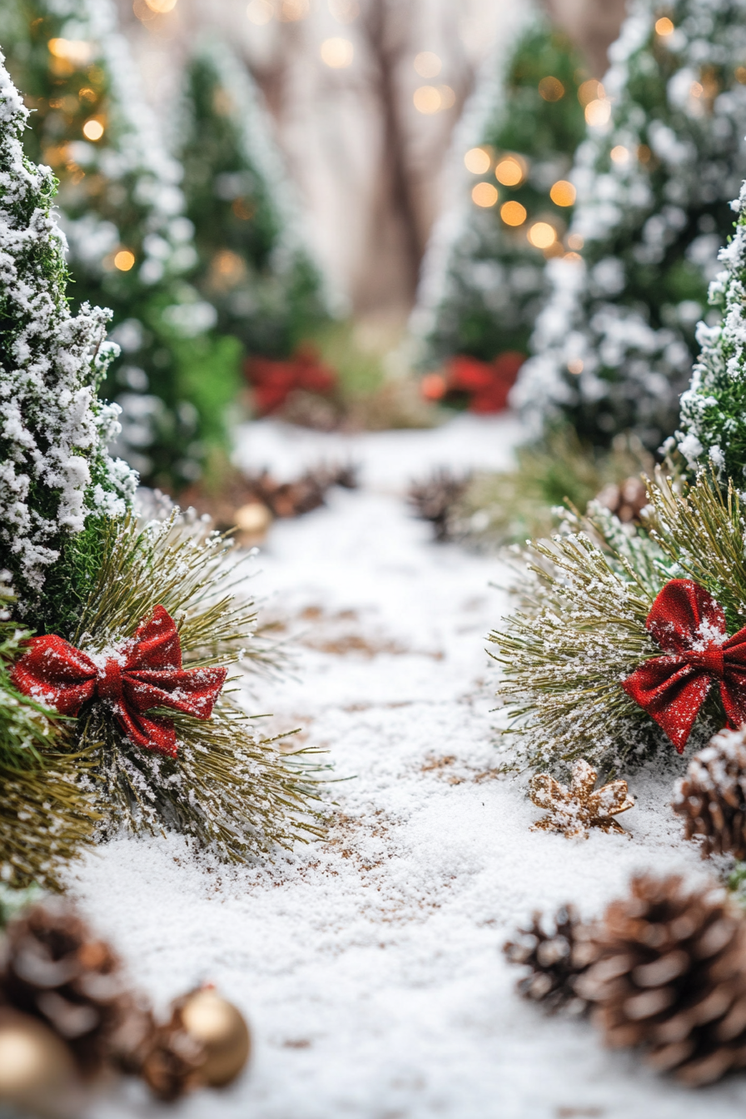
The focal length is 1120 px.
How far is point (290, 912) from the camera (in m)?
0.412
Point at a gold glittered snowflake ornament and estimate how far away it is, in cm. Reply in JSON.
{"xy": [579, 803], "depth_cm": 43.7}
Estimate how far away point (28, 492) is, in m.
0.437
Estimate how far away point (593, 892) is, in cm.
40.4
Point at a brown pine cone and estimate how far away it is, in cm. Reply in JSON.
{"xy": [551, 960], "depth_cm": 36.2}
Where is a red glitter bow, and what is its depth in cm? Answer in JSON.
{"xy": [122, 680], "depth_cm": 43.5}
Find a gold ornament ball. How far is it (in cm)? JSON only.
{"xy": [217, 1035], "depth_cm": 33.1}
